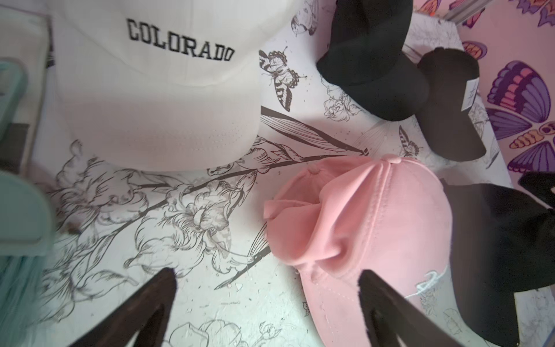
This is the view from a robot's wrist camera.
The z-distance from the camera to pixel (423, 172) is 16.5 cm.
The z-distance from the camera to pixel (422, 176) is 16.3 cm.
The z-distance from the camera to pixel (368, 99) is 30.1 cm.
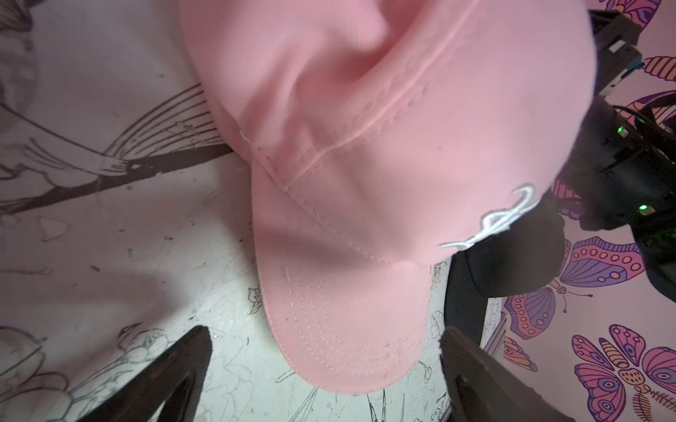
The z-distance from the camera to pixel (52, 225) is 7.9 cm.
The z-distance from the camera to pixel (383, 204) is 8.1 cm.
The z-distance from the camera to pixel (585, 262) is 48.6 cm.
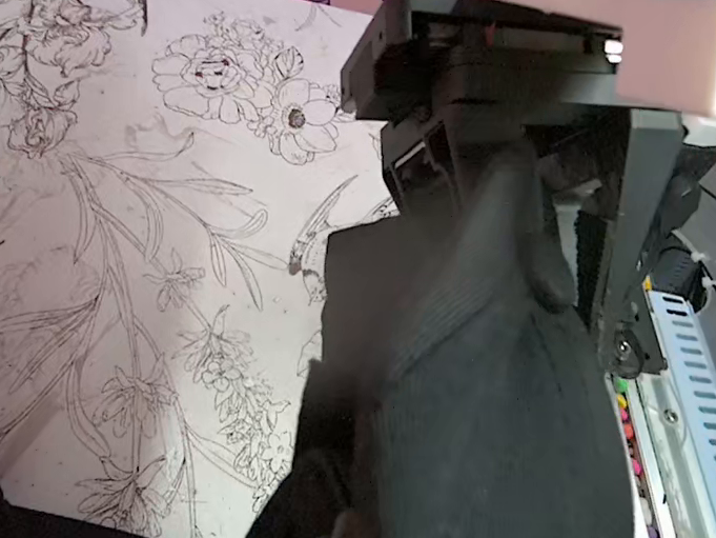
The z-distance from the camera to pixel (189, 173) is 53.1 cm.
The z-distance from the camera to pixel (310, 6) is 67.4 cm.
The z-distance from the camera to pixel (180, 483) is 41.1 cm.
